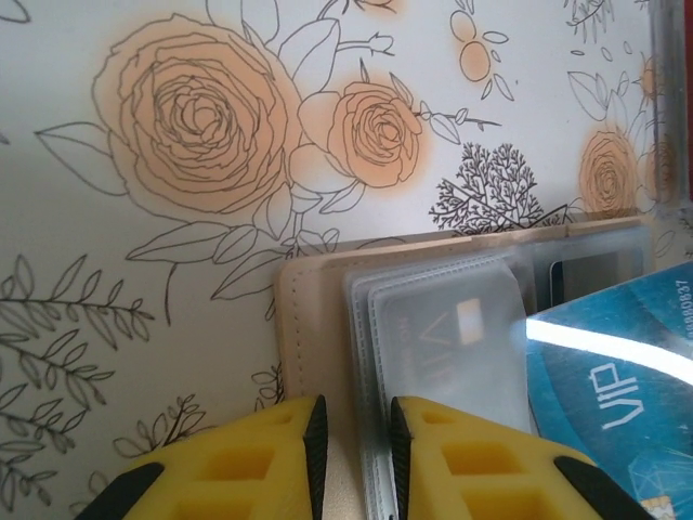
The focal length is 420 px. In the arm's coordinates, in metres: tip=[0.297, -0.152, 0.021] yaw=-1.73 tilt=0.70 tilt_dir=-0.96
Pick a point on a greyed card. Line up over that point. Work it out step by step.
Greyed card: at (456, 336)
Where the gripper would land: (346, 408)
Offset right in the picture ≈ 0.027 m
Offset up in the picture ≈ 0.015 m
Picture right, in the arm's axes = (cos(yaw), sin(yaw)) = (cos(-1.73), sin(-1.73)) = (-0.159, -0.987)
Picture up, in the arm's axes = (-sin(yaw), cos(yaw)) = (0.987, -0.159)
Move = offset right × picture right + offset up × picture up = 0.027 × (-0.159, -0.987) + 0.015 × (0.987, -0.159) = (0.011, -0.029) m
New position = tip + move = (0.297, -0.152) + (0.011, -0.029) = (0.308, -0.181) m
Length of the move = √(0.011² + (-0.029)²) = 0.031 m
Already lined up (within 0.02 m)? 0.031 ≥ 0.02, so no
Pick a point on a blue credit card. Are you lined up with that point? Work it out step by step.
Blue credit card: at (617, 379)
Where the gripper would land: (346, 408)
Offset right in the picture ≈ 0.075 m
Offset up in the picture ≈ 0.000 m
Picture right, in the arm's axes = (cos(yaw), sin(yaw)) = (cos(-1.73), sin(-1.73)) = (-0.159, -0.987)
Picture up, in the arm's axes = (-sin(yaw), cos(yaw)) = (0.987, -0.159)
Move = offset right × picture right + offset up × picture up = 0.075 × (-0.159, -0.987) + 0.000 × (0.987, -0.159) = (-0.012, -0.074) m
New position = tip + move = (0.297, -0.152) + (-0.012, -0.074) = (0.285, -0.226) m
Length of the move = √((-0.012)² + (-0.074)²) = 0.075 m
Lined up (within 0.02 m)? 0.075 ≥ 0.02, so no
